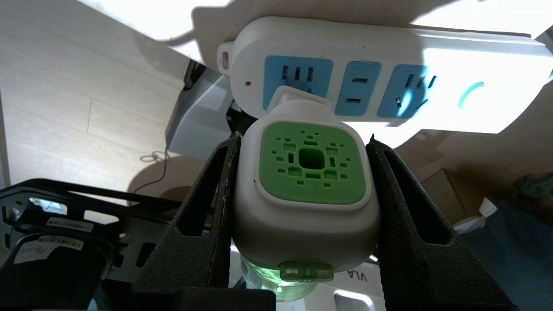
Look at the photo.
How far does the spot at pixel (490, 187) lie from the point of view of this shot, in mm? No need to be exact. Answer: 1354mm
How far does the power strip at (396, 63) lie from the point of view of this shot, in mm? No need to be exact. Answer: 172mm
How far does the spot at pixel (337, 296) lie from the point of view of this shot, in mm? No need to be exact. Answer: 393mm
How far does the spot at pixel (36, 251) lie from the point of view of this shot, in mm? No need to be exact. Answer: 299mm
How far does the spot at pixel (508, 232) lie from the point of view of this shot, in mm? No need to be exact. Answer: 968mm
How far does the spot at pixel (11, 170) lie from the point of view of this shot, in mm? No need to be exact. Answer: 1434mm
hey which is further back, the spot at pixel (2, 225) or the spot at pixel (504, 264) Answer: the spot at pixel (504, 264)
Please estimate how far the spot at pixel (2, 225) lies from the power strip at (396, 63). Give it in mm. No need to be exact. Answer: 434mm
